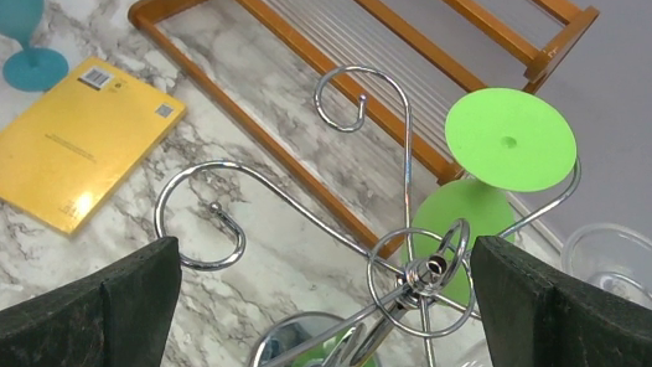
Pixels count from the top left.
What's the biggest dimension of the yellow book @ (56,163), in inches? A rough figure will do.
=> Approx. 8 in.
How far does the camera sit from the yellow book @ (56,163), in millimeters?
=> Approx. 553 mm.
